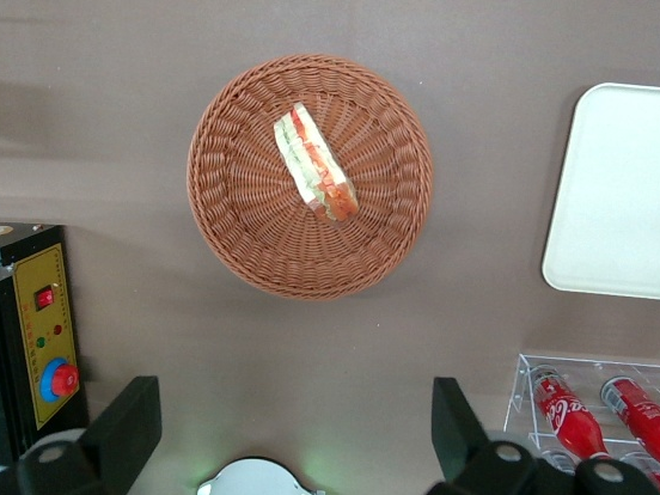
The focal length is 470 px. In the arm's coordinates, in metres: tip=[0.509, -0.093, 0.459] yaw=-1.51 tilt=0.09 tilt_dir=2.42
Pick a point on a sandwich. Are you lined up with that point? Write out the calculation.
Sandwich: at (316, 163)
Going straight down, the gripper lands at: (343, 207)
Gap right in the image ≈ -0.028 m
Gap up in the image ≈ 0.050 m
Image right, in the arm's axes = (cos(yaw), sin(yaw)) = (cos(-1.51), sin(-1.51)) = (0.061, -0.998)
Image up, in the arm's axes = (-sin(yaw), cos(yaw)) = (0.998, 0.061)
Move = gap right · image right + gap up · image up = -0.028 · (0.061, -0.998) + 0.050 · (0.998, 0.061) = (0.048, 0.031) m
Target = tip + move = (0.509, -0.093) + (0.048, 0.031) = (0.557, -0.062) m
Length of the move = √(0.048² + 0.031²) = 0.057 m
Lined up (within 0.02 m)? 0.057 ≥ 0.02, so no
